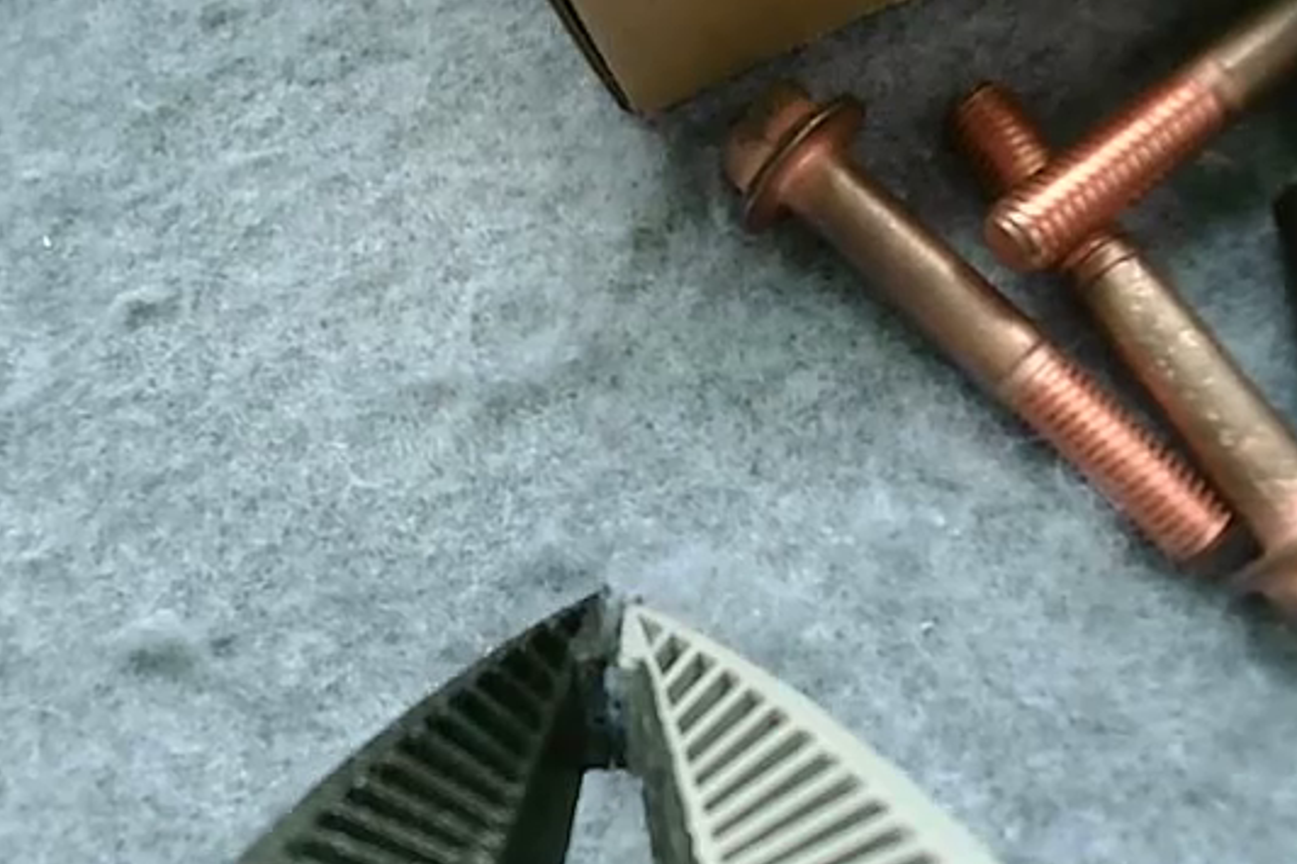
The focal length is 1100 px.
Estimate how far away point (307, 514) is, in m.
0.157
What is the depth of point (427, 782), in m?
0.099
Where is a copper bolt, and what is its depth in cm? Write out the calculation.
Location: (789, 164)
Endpoints: (755, 110), (1112, 502)
Size in the image = sqrt((1112 - 755)**2 + (502 - 110)**2) = 530 px
True size ~ 6.5 cm
Depth = focal length * true size / size in the image = 1100 * 6.5 / 530 = 13.5 cm
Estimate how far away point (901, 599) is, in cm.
13.6
